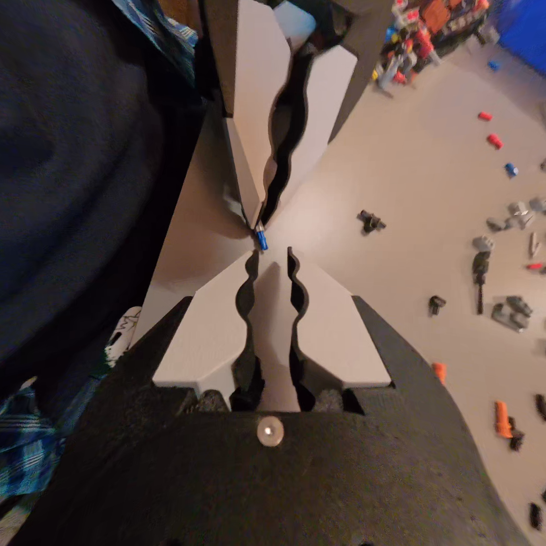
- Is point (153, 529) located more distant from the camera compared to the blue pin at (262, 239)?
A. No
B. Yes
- A. No
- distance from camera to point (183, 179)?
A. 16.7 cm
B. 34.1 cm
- A. 16.7 cm
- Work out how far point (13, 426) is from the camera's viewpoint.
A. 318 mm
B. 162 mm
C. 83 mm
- B. 162 mm
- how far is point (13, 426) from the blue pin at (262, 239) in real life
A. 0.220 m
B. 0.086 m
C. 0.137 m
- A. 0.220 m
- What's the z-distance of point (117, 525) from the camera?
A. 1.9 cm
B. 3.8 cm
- B. 3.8 cm
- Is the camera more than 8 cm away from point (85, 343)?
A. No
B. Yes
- B. Yes
